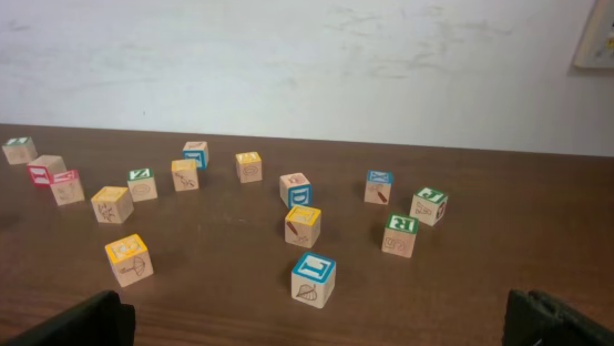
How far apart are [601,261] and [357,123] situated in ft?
1.25

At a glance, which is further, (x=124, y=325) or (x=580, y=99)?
(x=580, y=99)

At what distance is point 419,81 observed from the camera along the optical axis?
591 mm

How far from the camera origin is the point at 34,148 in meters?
0.55

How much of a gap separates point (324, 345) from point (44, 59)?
2.196 ft

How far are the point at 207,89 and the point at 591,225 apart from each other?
0.59 m

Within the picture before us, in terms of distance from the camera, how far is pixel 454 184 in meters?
0.52

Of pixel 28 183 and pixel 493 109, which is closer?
pixel 28 183

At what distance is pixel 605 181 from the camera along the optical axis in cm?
54.3

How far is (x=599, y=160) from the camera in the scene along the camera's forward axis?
60.7 cm

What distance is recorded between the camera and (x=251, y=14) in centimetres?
56.0

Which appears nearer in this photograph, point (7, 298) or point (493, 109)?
point (7, 298)

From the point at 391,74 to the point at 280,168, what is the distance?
0.775 feet

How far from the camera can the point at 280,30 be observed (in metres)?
0.57

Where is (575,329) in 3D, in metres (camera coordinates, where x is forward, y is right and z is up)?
(0.069, 0.052, -0.030)

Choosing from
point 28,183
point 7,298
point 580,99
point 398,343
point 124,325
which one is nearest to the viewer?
point 124,325

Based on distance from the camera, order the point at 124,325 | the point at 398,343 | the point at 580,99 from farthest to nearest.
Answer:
the point at 580,99 → the point at 398,343 → the point at 124,325

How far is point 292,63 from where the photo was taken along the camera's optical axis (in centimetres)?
59.2

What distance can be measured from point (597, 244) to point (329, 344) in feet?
1.11

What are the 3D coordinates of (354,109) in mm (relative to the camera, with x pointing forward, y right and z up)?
(621, 80, 109)

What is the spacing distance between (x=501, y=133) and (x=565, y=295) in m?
0.36

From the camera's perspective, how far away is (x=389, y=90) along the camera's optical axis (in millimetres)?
601

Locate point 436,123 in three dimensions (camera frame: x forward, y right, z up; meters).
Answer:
(0.623, 0.221, 0.084)
